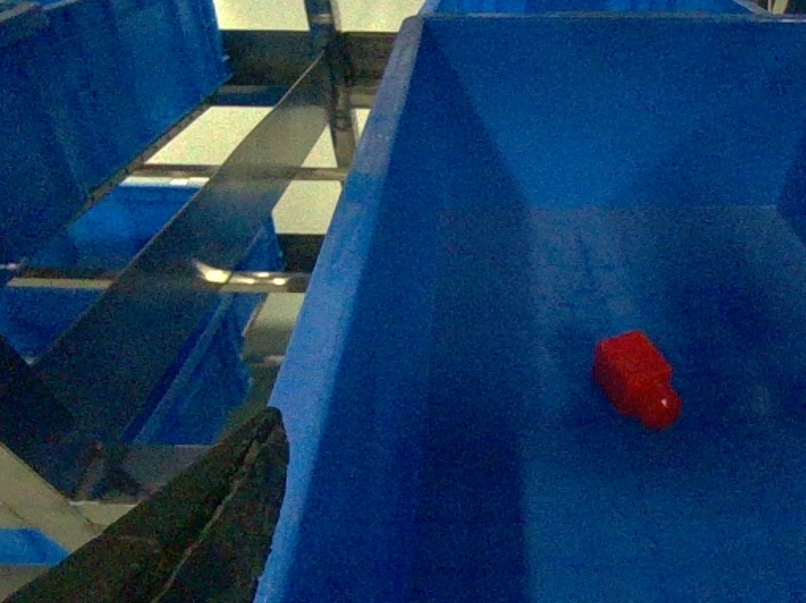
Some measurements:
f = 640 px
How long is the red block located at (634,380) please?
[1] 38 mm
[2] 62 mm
2
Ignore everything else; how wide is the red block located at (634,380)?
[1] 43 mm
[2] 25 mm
1
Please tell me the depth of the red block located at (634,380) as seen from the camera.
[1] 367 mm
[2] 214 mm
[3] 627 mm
1
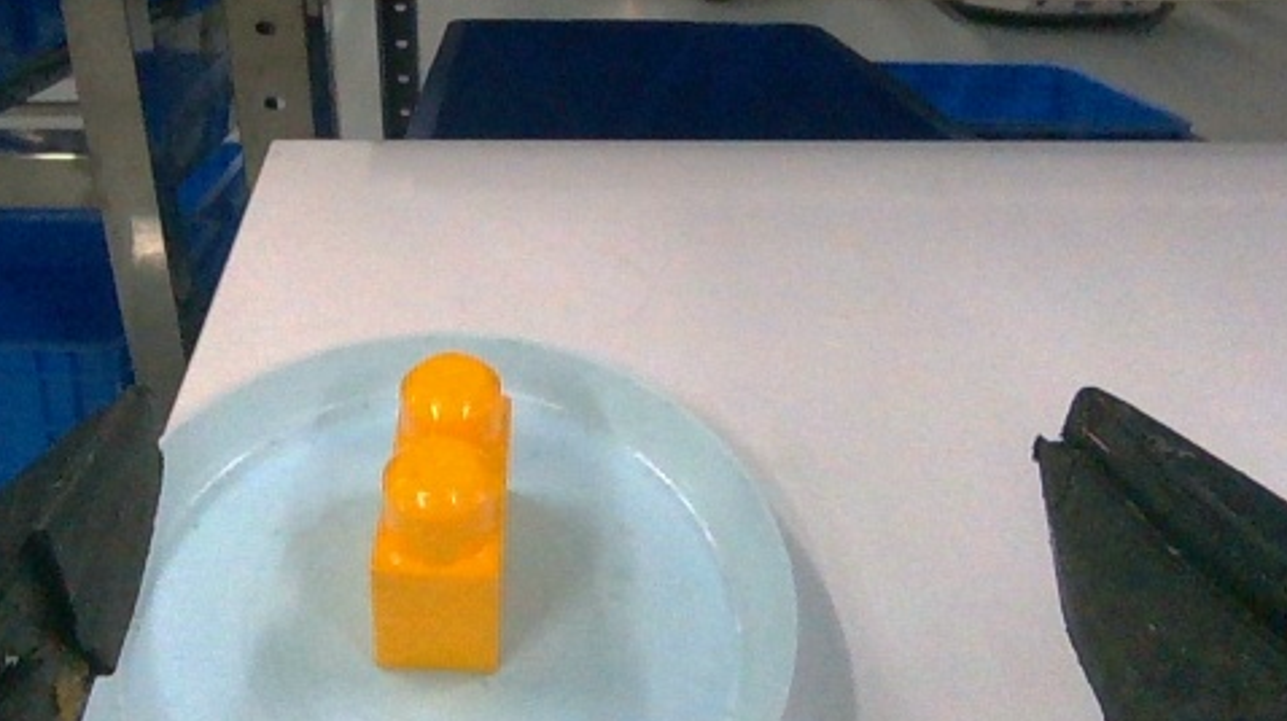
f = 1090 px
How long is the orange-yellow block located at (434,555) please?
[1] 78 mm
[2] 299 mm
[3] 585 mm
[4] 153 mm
1
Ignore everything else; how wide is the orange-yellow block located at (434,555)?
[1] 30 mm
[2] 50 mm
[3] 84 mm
1
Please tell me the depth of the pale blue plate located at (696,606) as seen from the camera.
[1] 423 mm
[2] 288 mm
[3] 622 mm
2
